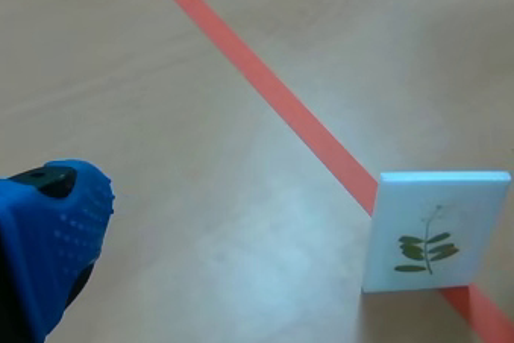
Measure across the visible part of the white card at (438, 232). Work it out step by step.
True span ≈ 6.1 cm
Endpoints: (372, 232), (492, 232)
Apparent span = 492 − 372 = 120 px
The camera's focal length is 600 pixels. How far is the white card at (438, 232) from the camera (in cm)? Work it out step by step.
Depth = focal length × true span / apparent span = 600 × 6.1 / 120 = 30.5 cm
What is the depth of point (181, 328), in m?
0.308
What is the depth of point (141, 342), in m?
0.303
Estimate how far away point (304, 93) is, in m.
0.410
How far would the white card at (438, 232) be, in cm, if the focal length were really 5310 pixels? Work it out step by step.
Depth = focal length × true span / apparent span = 5310 × 6.1 / 120 = 269.9 cm
